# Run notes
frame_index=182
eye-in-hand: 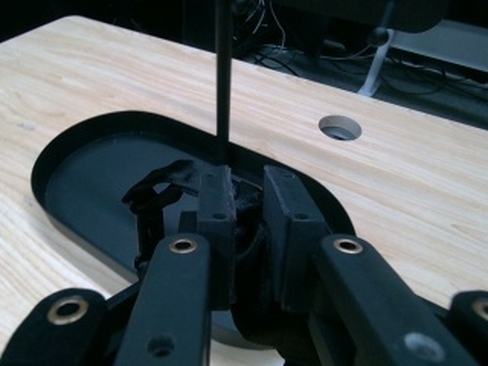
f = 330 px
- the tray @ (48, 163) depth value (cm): 30.8
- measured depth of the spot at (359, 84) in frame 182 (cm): 172.9
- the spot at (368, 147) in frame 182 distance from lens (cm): 37.5
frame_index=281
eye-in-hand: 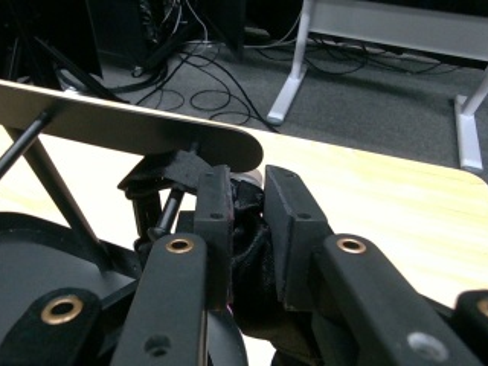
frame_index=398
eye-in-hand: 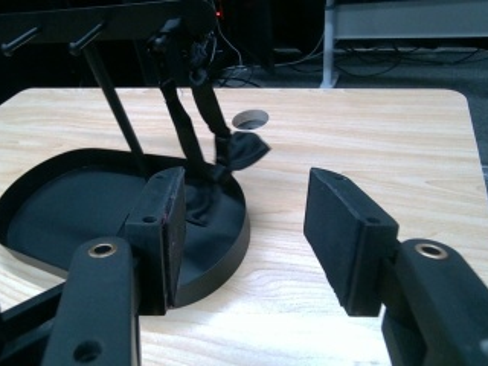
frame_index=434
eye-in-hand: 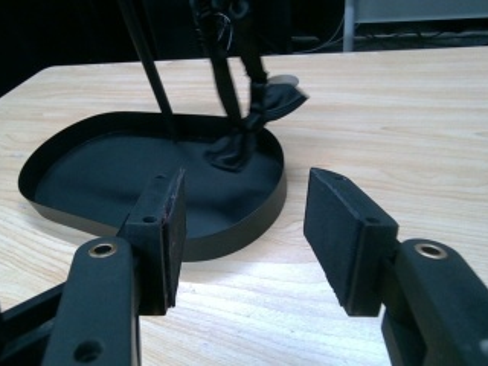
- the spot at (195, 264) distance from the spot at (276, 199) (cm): 8.1
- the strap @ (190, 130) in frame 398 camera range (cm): 26.2
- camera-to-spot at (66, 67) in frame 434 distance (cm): 64.8
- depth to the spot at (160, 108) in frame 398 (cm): 51.2
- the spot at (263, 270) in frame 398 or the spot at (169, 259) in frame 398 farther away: spot at (263, 270) in frame 398
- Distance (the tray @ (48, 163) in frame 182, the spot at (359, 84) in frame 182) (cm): 168.7
